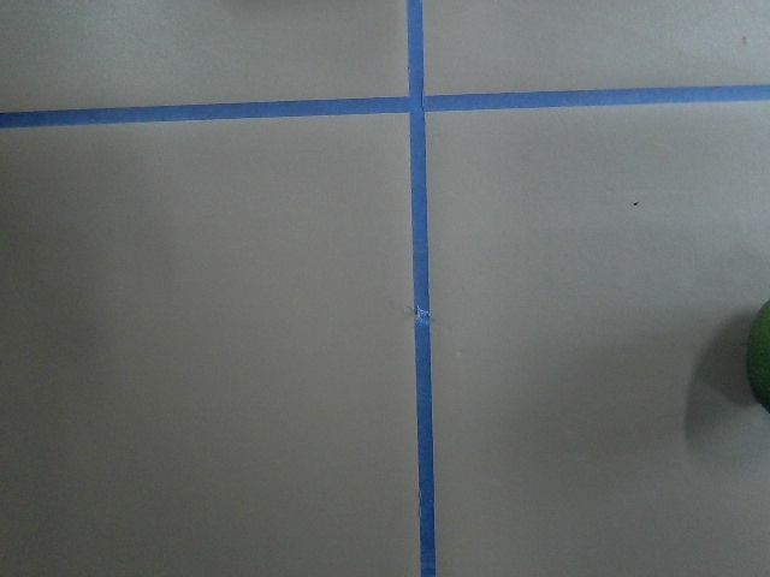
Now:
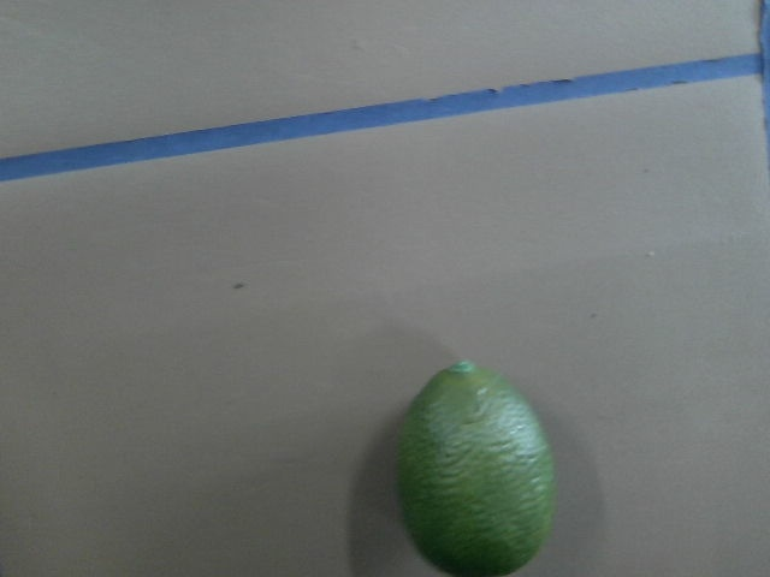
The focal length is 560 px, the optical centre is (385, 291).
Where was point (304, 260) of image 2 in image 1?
[686, 191]
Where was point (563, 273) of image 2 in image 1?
out of view
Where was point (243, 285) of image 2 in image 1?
[639, 204]
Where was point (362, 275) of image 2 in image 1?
[727, 208]
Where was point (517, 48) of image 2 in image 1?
out of view
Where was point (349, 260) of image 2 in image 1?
[719, 195]
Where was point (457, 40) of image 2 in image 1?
out of view
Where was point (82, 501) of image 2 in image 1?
[496, 347]
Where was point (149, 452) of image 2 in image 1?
[550, 317]
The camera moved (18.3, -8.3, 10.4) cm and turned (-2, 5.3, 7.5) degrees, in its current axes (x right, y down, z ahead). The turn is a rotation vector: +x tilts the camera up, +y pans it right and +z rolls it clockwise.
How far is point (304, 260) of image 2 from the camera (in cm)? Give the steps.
In image 1: (686, 191)
Lens distortion: small
Corrected for the turn = (686, 191) rotated by (2, -5.3, -7.5) degrees = (608, 142)
Parallax in x = 608 - 304 = 304 px
Pixels from centre = 608 - 385 = 223 px
Depth = (focal length * move right - pixels from centre * move ahead) / parallax = (560 * 18.3 - 223 * 10.4) / 304 = (10248 - 2319.2) / 304 = 7928.8 / 304 = 26.1 cm
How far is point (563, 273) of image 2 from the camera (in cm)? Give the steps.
In image 1: out of view, so can't triangulate
Estimated depth: about 26.9 cm
